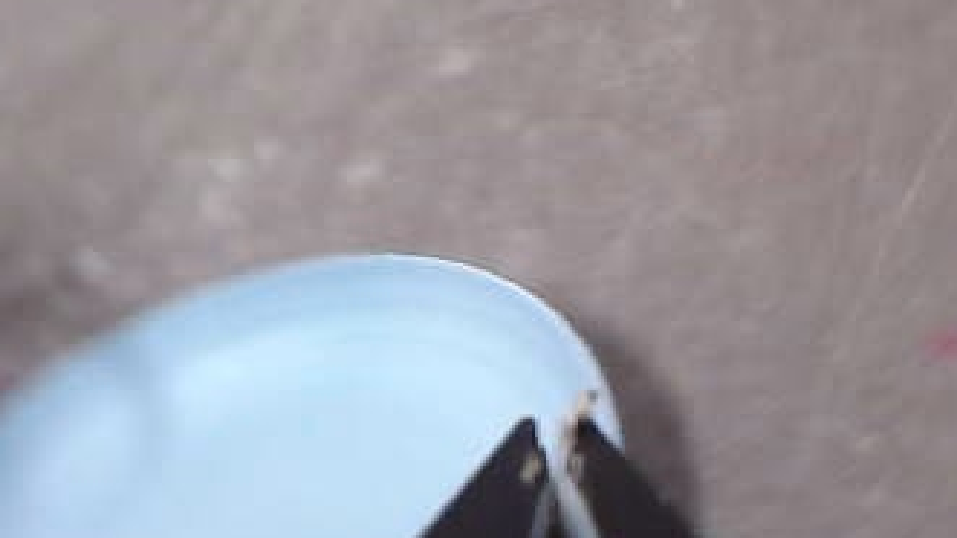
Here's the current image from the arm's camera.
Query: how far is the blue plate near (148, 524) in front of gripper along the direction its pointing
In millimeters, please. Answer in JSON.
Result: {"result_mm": 163}
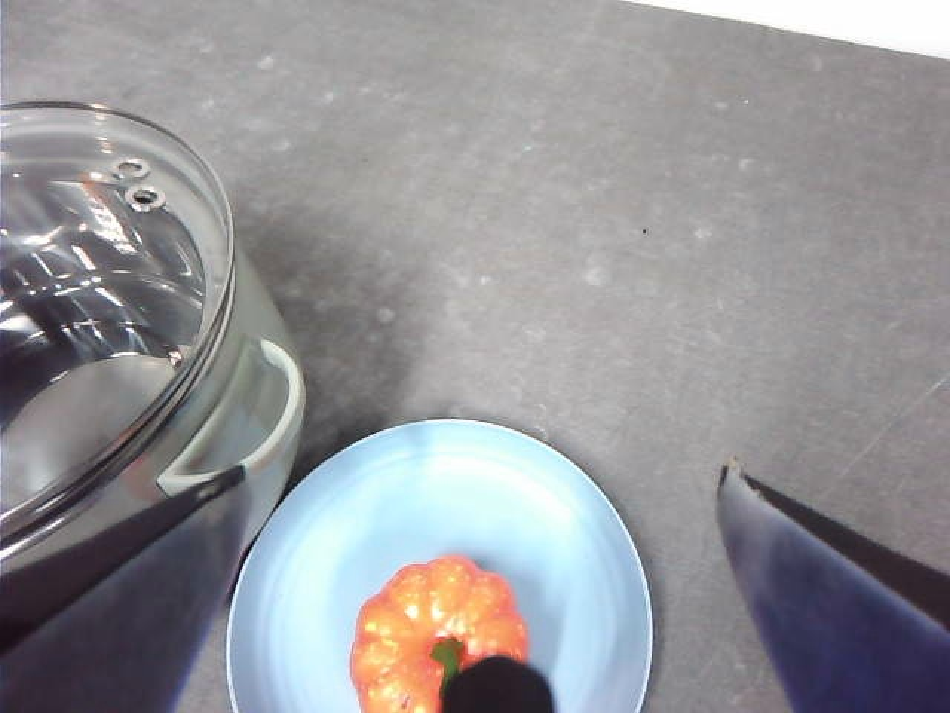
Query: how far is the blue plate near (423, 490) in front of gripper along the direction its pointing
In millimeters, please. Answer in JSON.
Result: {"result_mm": 204}
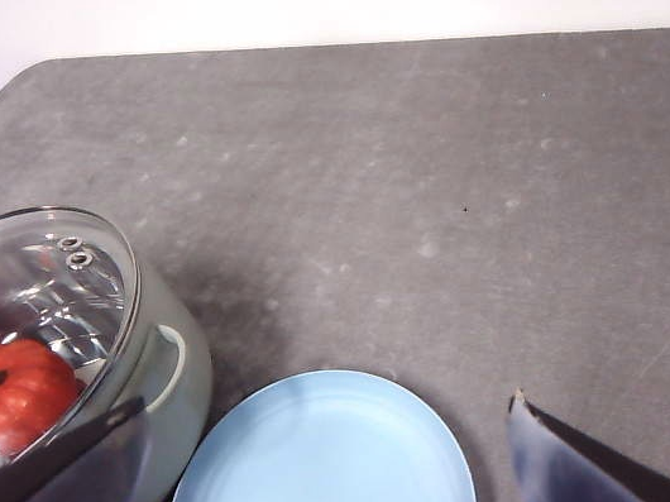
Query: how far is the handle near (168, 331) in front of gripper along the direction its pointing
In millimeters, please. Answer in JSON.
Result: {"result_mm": 208}
